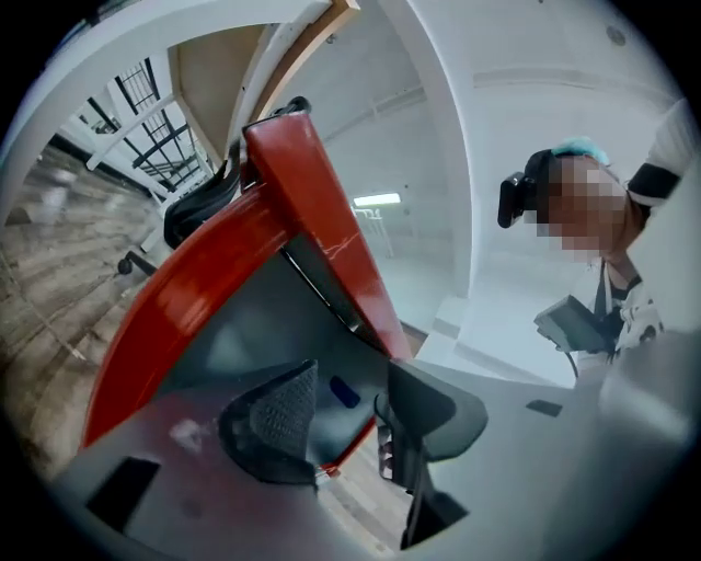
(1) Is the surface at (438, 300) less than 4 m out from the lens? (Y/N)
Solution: Y
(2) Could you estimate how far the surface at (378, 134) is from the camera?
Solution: Depth: 2.41 m.
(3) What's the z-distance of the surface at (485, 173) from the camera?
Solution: 1.75 m.
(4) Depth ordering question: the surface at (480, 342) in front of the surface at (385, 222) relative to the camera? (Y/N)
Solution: Y
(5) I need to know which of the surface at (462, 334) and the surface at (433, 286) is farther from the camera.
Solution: The surface at (433, 286) is further away.
